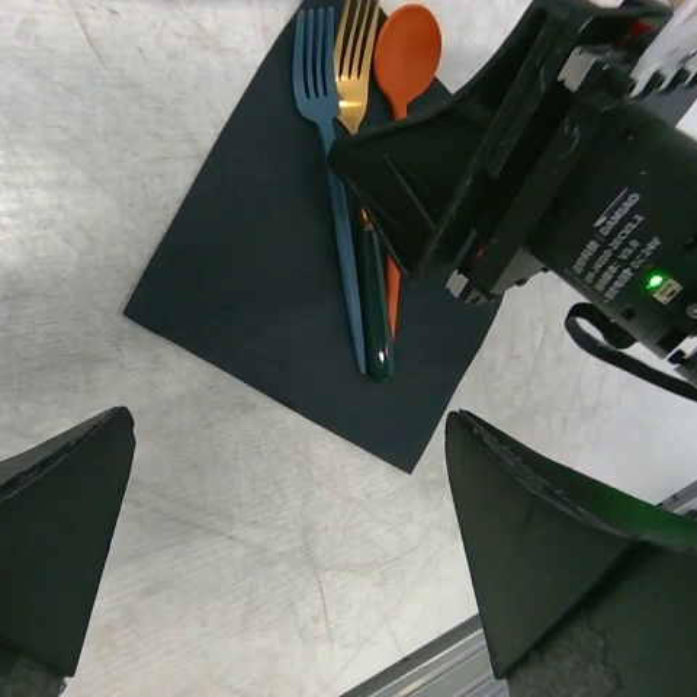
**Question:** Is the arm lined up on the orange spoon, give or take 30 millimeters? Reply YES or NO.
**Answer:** NO

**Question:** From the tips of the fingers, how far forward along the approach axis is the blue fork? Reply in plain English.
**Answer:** About 206 millimeters along the axis.

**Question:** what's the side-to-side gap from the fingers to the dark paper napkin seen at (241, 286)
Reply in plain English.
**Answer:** It's 30 millimeters left.

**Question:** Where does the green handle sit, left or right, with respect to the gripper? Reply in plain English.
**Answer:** Right, as far as I can tell.

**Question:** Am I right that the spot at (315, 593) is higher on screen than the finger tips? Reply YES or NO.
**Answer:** NO.

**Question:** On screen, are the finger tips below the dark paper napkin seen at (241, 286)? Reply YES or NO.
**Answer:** YES.

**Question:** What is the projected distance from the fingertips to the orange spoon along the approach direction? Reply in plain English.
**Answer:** Close to 224 millimeters.

